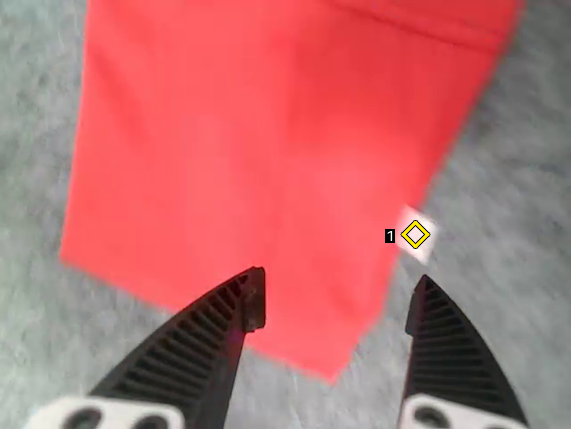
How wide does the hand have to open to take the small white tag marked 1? 19 millimetres
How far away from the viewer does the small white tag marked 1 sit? 187 millimetres
